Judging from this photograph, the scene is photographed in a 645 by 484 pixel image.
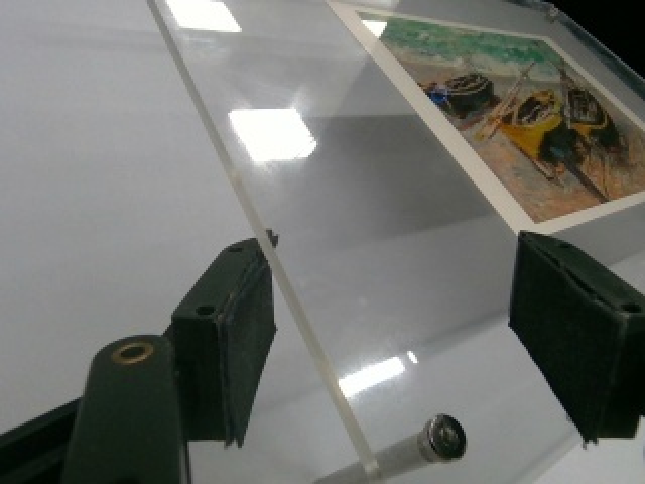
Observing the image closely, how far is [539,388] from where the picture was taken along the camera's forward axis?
0.581 ft

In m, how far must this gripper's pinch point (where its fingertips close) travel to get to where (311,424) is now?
0.060

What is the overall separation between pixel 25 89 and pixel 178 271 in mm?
99

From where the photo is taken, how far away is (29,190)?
15.3cm

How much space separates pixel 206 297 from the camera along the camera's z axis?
0.242ft

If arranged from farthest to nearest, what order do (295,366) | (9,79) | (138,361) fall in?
(9,79) → (295,366) → (138,361)

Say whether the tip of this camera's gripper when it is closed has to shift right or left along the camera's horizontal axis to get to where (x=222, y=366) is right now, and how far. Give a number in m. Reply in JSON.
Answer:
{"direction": "left", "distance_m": 0.031}

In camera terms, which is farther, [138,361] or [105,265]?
[105,265]

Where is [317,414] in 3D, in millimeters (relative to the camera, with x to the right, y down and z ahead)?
(-1, 55, 141)

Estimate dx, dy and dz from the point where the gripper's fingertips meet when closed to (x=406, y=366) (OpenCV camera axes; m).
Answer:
(0.015, 0.039, 0.049)

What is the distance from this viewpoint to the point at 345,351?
0.155 metres

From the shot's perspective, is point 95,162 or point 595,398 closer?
point 595,398

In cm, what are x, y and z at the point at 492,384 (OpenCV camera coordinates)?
(6.8, 5.7, 17.1)

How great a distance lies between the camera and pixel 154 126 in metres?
0.190

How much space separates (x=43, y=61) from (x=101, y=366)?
180 mm

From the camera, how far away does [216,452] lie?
0.122 meters

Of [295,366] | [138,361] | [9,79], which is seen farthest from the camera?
[9,79]

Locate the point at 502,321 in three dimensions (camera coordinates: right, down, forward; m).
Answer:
(0.081, 0.036, 0.192)

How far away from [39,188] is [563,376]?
0.166 metres

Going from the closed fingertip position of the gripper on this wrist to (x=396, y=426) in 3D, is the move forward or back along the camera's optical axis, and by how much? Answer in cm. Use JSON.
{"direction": "forward", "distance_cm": 2.7}

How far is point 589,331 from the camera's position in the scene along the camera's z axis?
0.072 m

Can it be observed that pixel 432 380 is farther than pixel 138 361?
Yes

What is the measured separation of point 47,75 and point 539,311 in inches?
7.98

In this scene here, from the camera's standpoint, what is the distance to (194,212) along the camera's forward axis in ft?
0.560

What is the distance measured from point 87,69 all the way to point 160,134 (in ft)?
0.150

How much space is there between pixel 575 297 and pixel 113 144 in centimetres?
17.0

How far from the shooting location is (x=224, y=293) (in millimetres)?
74
